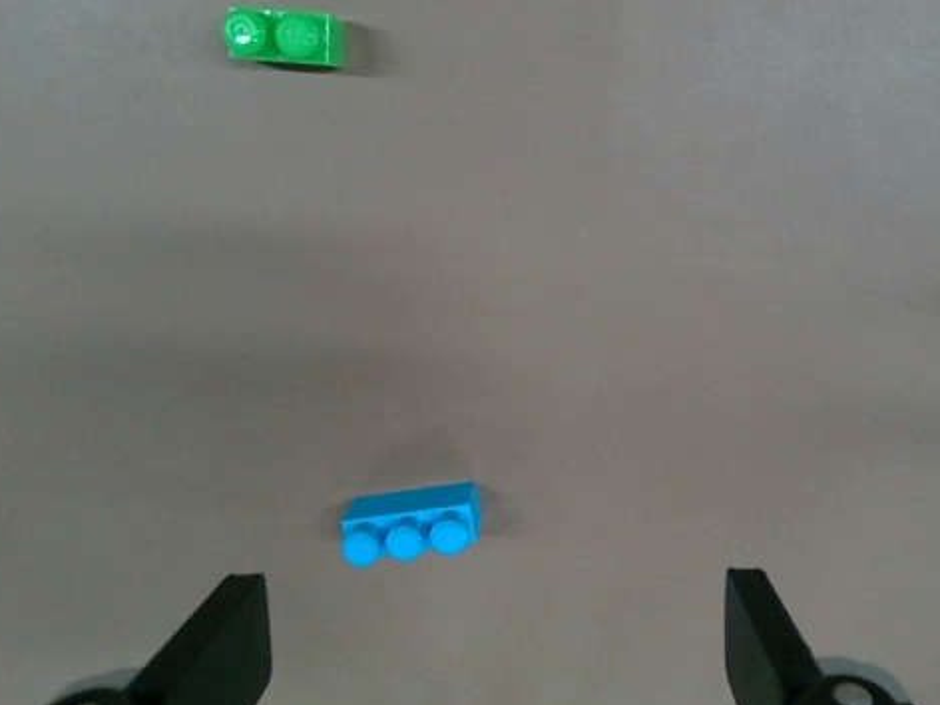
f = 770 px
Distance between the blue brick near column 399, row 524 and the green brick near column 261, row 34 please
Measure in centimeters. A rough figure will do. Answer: about 34 centimeters
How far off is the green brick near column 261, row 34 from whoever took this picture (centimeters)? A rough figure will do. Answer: about 46 centimeters
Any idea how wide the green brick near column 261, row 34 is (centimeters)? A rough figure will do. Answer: about 3 centimeters
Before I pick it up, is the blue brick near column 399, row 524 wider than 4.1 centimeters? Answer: yes
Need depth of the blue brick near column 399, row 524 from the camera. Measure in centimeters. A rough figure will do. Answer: about 56 centimeters
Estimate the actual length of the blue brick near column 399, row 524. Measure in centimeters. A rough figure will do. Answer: about 10 centimeters
